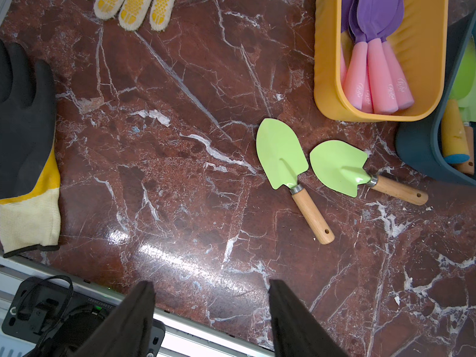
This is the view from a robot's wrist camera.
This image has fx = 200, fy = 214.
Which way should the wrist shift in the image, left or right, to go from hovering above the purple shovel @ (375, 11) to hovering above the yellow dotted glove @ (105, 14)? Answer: Left.
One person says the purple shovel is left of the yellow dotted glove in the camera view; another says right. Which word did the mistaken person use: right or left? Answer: Left.
